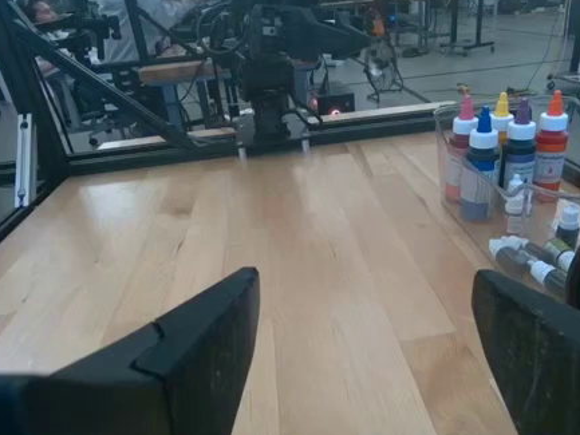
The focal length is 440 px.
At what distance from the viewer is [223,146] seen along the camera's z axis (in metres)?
0.731

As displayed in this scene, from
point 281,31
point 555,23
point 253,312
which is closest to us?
point 253,312

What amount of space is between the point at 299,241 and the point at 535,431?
388 millimetres

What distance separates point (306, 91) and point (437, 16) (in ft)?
12.170

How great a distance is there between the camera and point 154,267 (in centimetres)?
45.4

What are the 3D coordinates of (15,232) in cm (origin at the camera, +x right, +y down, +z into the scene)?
(-34.3, 1.9, 56.9)

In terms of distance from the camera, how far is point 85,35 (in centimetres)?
164.2

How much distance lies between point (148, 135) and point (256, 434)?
27.51 inches

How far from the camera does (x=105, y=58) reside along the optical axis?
1.784m

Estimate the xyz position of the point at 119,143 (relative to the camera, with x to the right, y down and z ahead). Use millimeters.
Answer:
(-299, -130, 793)

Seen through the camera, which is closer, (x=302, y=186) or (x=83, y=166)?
(x=302, y=186)

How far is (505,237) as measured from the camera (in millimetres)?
379

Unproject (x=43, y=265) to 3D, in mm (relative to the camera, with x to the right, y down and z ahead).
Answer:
(-264, 52, 485)

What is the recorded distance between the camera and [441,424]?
0.813 ft

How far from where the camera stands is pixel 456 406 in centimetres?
25.7

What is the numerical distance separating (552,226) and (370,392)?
0.261 metres

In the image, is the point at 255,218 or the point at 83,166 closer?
the point at 255,218

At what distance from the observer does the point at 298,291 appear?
0.388 meters

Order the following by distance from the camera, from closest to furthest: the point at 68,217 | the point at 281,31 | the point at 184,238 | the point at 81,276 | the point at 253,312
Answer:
the point at 253,312, the point at 81,276, the point at 184,238, the point at 281,31, the point at 68,217

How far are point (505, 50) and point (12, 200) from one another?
417.7 centimetres

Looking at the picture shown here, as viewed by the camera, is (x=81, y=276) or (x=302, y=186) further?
(x=302, y=186)

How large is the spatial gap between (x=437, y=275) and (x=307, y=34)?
0.334 m

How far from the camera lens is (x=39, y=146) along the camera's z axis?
68.9 centimetres
